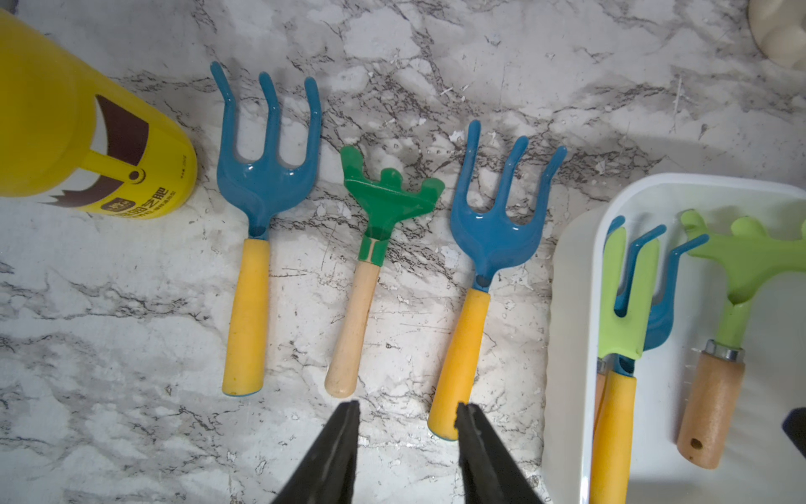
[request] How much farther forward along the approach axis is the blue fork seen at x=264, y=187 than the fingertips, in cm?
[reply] About 14.5 centimetres along the axis.
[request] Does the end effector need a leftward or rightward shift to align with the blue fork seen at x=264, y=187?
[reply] Left, no doubt.
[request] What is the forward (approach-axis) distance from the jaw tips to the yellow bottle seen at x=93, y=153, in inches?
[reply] 3.2 inches along the approach axis.
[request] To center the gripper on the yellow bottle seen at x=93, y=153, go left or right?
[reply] left
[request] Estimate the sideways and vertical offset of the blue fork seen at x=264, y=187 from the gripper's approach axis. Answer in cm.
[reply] You'd move 10.4 centimetres to the left and 3.6 centimetres up.
